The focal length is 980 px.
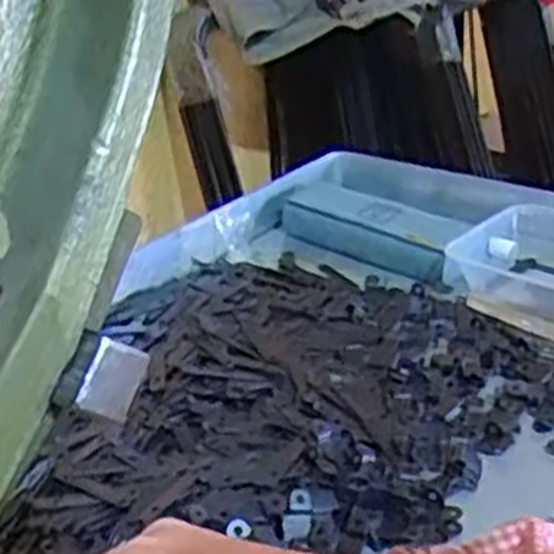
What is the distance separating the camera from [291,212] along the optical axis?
774mm

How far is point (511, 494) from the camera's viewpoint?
0.489 metres

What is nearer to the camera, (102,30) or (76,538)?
(102,30)

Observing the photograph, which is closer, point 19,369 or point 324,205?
point 19,369

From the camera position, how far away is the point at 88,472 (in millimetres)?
484

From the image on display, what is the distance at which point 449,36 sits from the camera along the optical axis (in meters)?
1.541

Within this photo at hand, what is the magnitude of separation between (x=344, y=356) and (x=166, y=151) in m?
1.119

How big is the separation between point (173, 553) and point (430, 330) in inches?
13.57

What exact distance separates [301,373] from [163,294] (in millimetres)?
145

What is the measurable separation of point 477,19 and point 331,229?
3.483ft

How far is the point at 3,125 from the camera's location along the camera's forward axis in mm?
252

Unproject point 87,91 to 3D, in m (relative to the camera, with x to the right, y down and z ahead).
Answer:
(-0.048, -0.047, 0.247)

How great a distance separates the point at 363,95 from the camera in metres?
1.665

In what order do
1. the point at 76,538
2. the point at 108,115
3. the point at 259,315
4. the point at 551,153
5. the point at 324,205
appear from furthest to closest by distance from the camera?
the point at 551,153 → the point at 324,205 → the point at 259,315 → the point at 76,538 → the point at 108,115

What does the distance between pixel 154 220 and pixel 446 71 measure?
0.581 metres

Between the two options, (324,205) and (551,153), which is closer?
(324,205)

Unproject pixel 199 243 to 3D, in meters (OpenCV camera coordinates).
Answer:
(-0.058, -0.025, 0.729)

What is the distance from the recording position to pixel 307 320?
653 millimetres

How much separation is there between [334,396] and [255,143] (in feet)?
4.317

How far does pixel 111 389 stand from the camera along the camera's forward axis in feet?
0.814

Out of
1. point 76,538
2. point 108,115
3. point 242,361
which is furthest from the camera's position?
point 242,361

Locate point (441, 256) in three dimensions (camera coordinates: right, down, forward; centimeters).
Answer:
(11.4, -1.4, 68.0)

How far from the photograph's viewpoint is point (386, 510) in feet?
1.548
